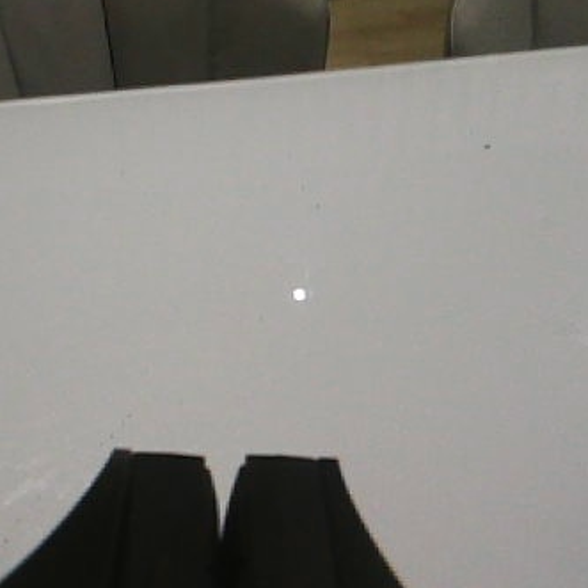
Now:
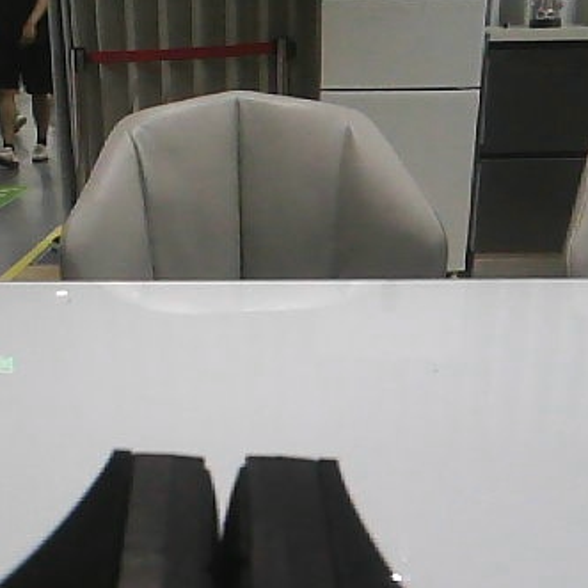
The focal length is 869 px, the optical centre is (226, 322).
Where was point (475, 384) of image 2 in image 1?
[357, 218]
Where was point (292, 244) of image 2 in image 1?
[163, 21]
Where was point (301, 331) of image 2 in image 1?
[178, 160]
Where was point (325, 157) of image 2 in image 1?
out of view
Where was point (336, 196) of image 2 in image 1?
out of view
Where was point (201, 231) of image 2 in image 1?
[60, 15]
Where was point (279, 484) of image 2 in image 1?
on the gripper
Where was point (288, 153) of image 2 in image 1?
out of view
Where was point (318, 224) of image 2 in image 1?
out of view
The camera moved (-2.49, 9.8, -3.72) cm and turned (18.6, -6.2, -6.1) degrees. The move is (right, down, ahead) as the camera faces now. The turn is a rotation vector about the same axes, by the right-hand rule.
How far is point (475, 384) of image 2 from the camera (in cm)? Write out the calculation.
Same point in image 1: (357, 218)
Lens distortion: small
With the camera's turn undone = (357, 218) rotated by (-18.6, 6.2, 6.1) degrees = (454, 524)
Parallax in y = 524 - 384 = 140 px
Pixels from centre = 524 - 322 = 202 px
Depth = (focal length · move down - pixels from centre · move ahead) / parallax = (869 · 9.8 - 202 · (-3.72)) / 140 = (8516.2 - (-751.44)) / 140 = 9267.64 / 140 = 66.2 cm
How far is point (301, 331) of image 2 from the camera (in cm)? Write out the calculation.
Same point in image 1: (178, 160)
Lens distortion: small
With the camera's turn undone = (178, 160) rotated by (-18.6, 6.2, 6.1) degrees = (275, 445)
Parallax in y = 445 - 331 = 114 px
Pixels from centre = 445 - 322 = 123 px
Depth = (focal length · move down - pixels from centre · move ahead) / parallax = (869 · 9.8 - 123 · (-3.72)) / 114 = (8516.2 - (-457.56)) / 114 = 8973.76 / 114 = 78.7 cm
